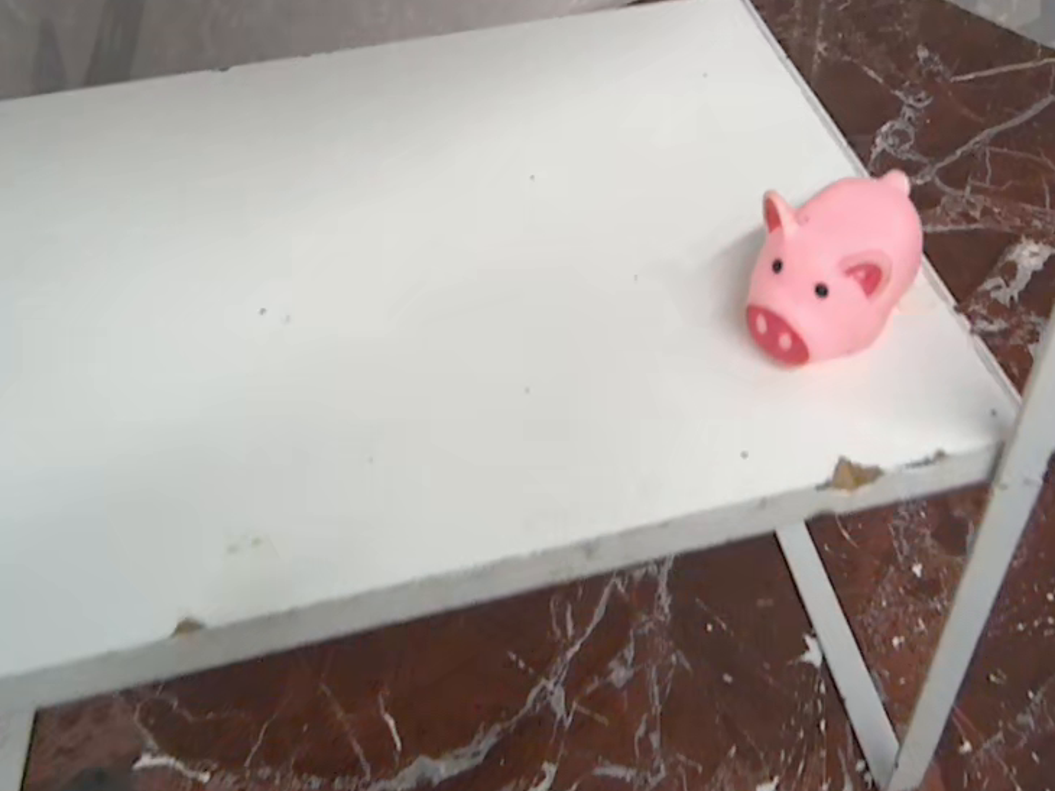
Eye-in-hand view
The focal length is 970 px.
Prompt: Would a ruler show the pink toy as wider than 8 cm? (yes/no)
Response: No

